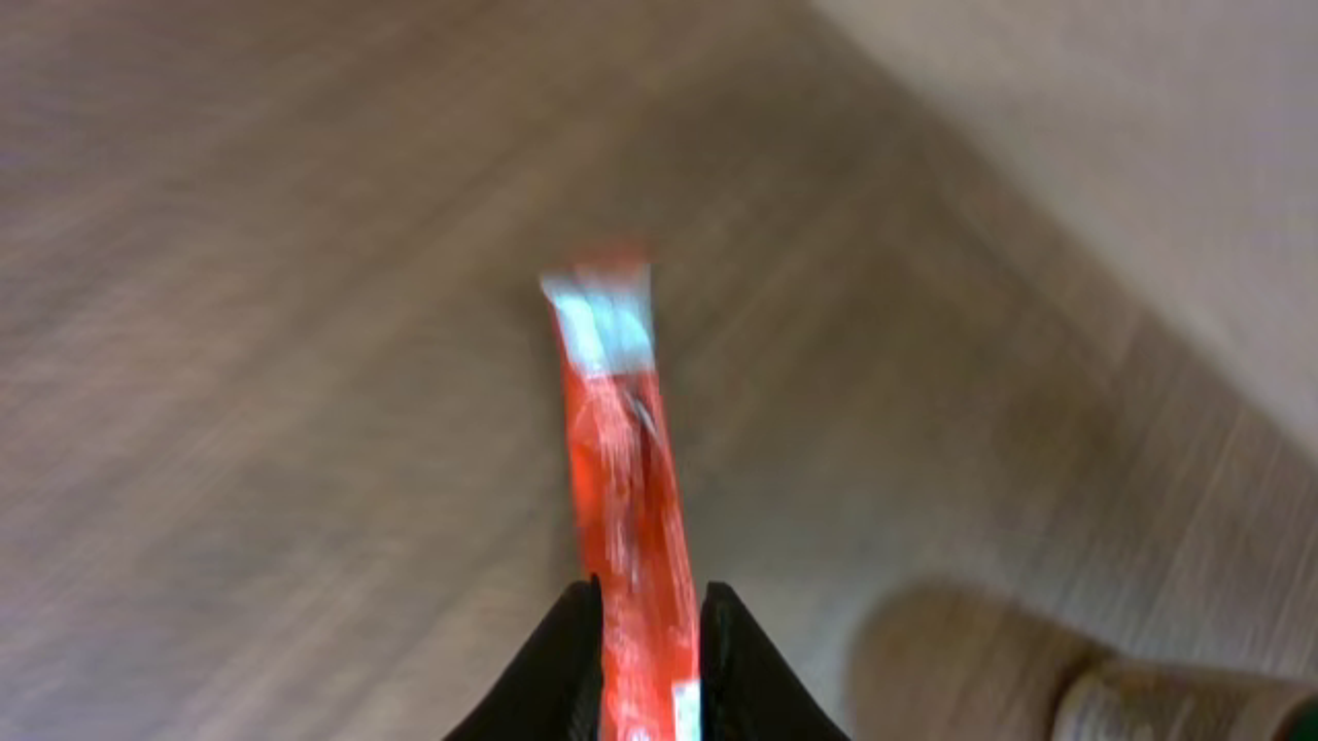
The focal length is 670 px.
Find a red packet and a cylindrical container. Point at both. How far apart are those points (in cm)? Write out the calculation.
Red packet: pixel (625, 476), depth ≈ 17.3 cm
Cylindrical container: pixel (1133, 700), depth ≈ 19.2 cm
Difference across the image ≈ 16.2 cm
Depth difference = 19.2 - 17.3 = 1.9 cm
Distance = √(difference across the image² + depth difference²) = √(16.2² + 1.9²) = 16.3 cm
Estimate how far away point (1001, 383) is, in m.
0.231
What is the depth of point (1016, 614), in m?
0.208
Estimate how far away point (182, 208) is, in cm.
17.3
